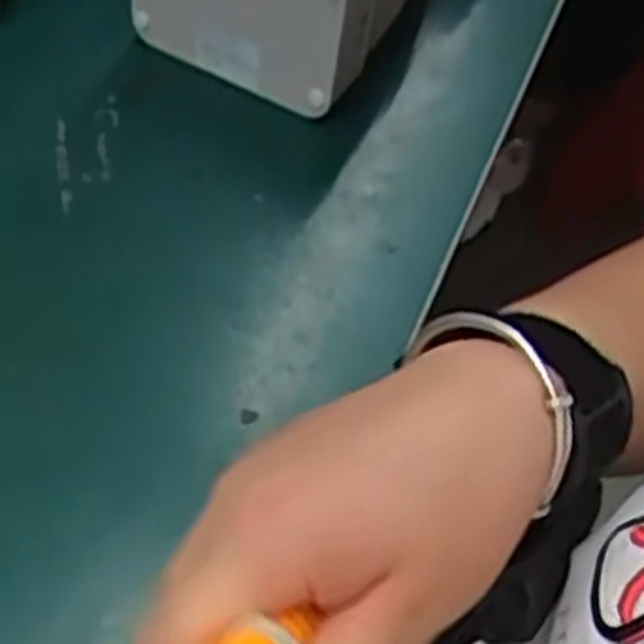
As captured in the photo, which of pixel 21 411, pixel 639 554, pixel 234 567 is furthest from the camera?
pixel 21 411

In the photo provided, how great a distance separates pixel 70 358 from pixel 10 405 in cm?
4.7

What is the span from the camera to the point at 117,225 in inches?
22.17

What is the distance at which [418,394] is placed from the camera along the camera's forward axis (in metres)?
0.311

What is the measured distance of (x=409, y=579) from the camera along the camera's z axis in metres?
0.281

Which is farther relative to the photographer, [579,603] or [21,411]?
[21,411]

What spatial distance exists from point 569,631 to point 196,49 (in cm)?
38.8

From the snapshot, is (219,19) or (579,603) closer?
(579,603)

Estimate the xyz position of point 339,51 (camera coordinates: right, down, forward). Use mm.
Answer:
(8, -132, 545)

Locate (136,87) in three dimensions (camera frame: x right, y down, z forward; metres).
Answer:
(-0.099, -0.124, 0.579)

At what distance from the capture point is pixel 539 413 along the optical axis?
309 mm

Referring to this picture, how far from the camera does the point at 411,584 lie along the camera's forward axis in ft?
0.922

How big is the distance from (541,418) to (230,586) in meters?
0.099

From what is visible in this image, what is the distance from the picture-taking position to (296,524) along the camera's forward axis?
279 millimetres

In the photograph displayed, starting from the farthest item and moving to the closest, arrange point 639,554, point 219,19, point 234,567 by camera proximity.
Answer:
point 219,19 > point 639,554 > point 234,567

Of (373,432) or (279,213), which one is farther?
(279,213)

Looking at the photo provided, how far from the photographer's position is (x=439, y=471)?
0.966 ft

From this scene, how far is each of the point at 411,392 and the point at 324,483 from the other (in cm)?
4.2

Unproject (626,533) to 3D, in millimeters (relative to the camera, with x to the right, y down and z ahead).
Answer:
(86, 60, 318)

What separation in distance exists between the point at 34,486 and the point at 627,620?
0.280 m

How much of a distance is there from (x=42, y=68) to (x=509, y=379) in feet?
1.294

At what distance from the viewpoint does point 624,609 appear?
301 mm

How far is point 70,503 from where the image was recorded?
1.599ft
